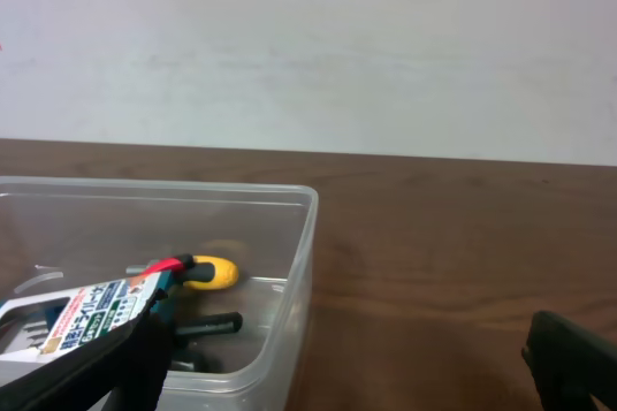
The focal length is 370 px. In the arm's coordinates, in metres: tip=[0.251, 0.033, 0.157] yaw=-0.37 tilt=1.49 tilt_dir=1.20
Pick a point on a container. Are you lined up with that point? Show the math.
Container: pixel (297, 265)
Where the gripper would land if lowered vertically: below the image
Gap right in the image ≈ -0.033 m
Gap up in the image ≈ 0.124 m
Image right, in the arm's axes = (cos(yaw), sin(yaw)) = (cos(-0.37), sin(-0.37)) = (0.932, -0.362)
Image up, in the arm's axes = (-sin(yaw), cos(yaw)) = (0.362, 0.932)
Move = gap right * image right + gap up * image up = -0.033 * (0.932, -0.362) + 0.124 * (0.362, 0.932) = (0.014, 0.128) m
New position = tip + move = (0.251, 0.033) + (0.014, 0.128) = (0.265, 0.161) m
Length of the move = sqrt(0.014^2 + 0.128^2) = 0.129 m
Lined up (within 0.02 m)? 0.129 >= 0.02, so no
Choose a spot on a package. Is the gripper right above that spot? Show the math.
Package: pixel (80, 317)
Where the gripper would land if lowered vertically: below the image
Gap right in the image ≈ -0.194 m
Gap up in the image ≈ 0.125 m
Image right, in the arm's axes = (cos(yaw), sin(yaw)) = (cos(-0.37), sin(-0.37)) = (0.932, -0.362)
Image up, in the arm's axes = (-sin(yaw), cos(yaw)) = (0.362, 0.932)
Move = gap right * image right + gap up * image up = -0.194 * (0.932, -0.362) + 0.125 * (0.362, 0.932) = (-0.136, 0.187) m
New position = tip + move = (0.251, 0.033) + (-0.136, 0.187) = (0.115, 0.220) m
Length of the move = sqrt((-0.136)^2 + 0.187^2) = 0.231 m
Lined up (within 0.02 m)? 0.231 >= 0.02, so no
